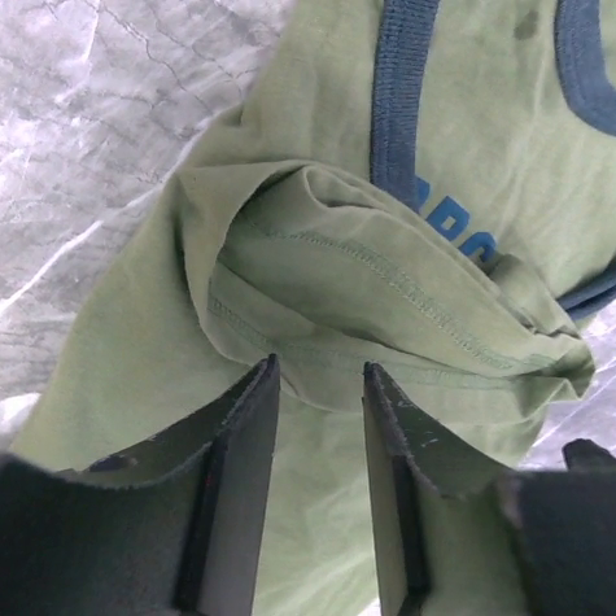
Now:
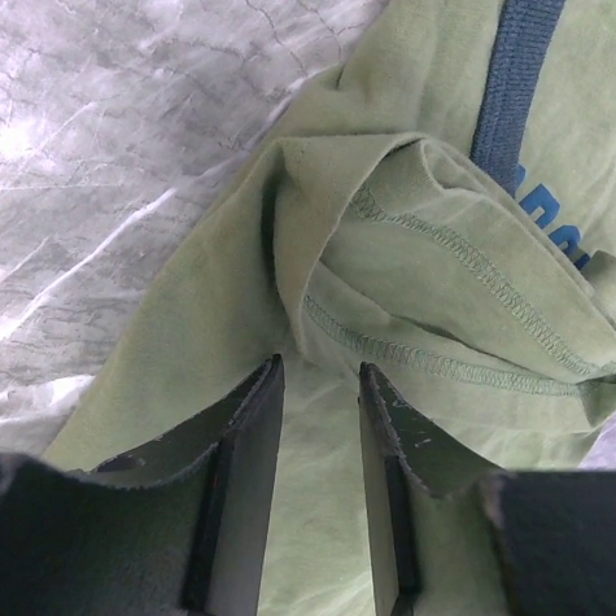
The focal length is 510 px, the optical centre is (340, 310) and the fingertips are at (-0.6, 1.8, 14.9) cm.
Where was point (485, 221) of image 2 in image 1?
[386, 233]
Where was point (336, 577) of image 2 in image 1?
[290, 574]
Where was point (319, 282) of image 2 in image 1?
[240, 297]
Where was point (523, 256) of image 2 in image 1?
[427, 262]
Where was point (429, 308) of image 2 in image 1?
[350, 314]
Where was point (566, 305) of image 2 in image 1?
[473, 304]
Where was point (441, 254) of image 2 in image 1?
[353, 265]
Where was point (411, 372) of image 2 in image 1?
[336, 374]
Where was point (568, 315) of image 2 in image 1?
[477, 314]
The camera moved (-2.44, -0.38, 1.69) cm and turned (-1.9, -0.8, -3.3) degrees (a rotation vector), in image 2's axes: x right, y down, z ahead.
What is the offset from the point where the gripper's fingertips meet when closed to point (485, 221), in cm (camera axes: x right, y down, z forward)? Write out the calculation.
Match in image 1: (386, 233)
Lens distortion: small
With the camera's turn undone = (386, 233) rotated by (1.9, 0.8, 3.3) degrees = (398, 219)
Parallax in x = 398 − 485 = -87 px
Pixels from centre = 398 − 340 = 58 px
Depth = (focal length × move right − pixels from centre × move ahead) ÷ parallax = (510 × (-2.44) − 58 × 1.69) ÷ (-87) = (-1244.4 − 98.02) ÷ (-87) = -1342.42 ÷ (-87) = 15.4 cm
Right of the camera = (x − centre x) × depth ÷ focal length = (485 − 340) × 15.4 ÷ 510 = 4.4 cm
Down from the camera = (y − centre y) × depth ÷ focal length = (221 − 310) × 15.4 ÷ 510 = -2.7 cm
From the fingertips = (right, down, depth) − fingertips = (4.4, -2.7, 15.4) − (-0.6, 1.8, 14.9) = (5.0, -4.5, 0.5) cm
Would closing now pinch that exact spot? no
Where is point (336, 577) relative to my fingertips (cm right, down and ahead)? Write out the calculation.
Match in image 1: (290, 574)
Lens distortion: small
With the camera's turn undone = (290, 574) rotated by (1.9, 0.8, 3.3) degrees = (284, 550)
Parallax in x = 284 − 336 = -52 px
Pixels from centre = 284 − 340 = -56 px
Depth = (focal length × move right − pixels from centre × move ahead) ÷ parallax = (510 × (-2.44) − (-56) × 1.69) ÷ (-52) = (-1244.4 − (-94.64)) ÷ (-52) = -1149.76 ÷ (-52) = 22.1 cm
Right of the camera = (x − centre x) × depth ÷ focal length = (336 − 340) × 22.1 ÷ 510 = -0.2 cm
Down from the camera = (y − centre y) × depth ÷ focal length = (577 − 310) × 22.1 ÷ 510 = 11.6 cm
From the fingertips = (right, down, depth) − fingertips = (-0.2, 11.6, 22.1) − (-0.6, 1.8, 14.9) = (0.4, 9.8, 7.2) cm
Would closing now pinch that exact spot? no
